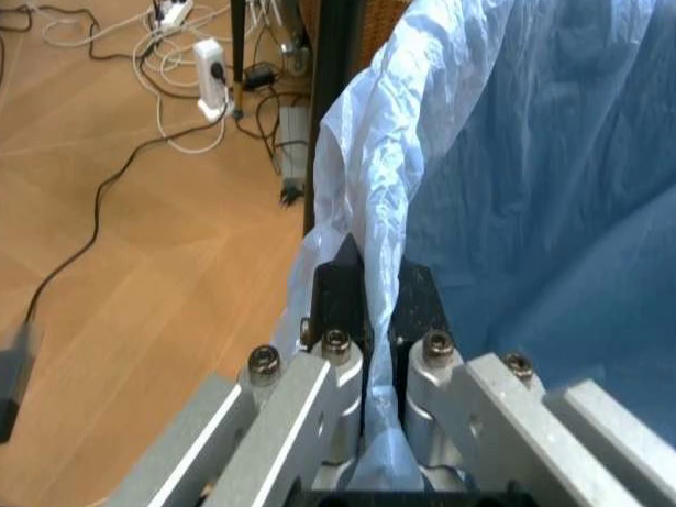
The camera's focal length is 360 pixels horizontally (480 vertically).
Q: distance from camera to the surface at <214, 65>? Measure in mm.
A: 1037 mm
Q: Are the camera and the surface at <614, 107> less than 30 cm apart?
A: Yes
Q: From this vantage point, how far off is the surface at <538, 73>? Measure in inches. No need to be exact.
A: 6 in
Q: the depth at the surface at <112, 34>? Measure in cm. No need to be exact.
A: 133 cm
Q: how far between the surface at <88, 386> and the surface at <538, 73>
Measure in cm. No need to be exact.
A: 80 cm
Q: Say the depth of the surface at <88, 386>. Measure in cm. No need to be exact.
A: 67 cm
